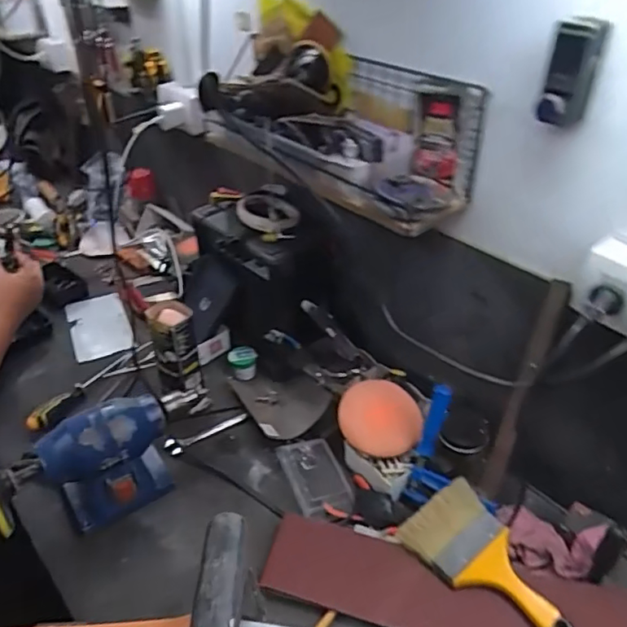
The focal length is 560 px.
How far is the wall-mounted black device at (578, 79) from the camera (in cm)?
54.1
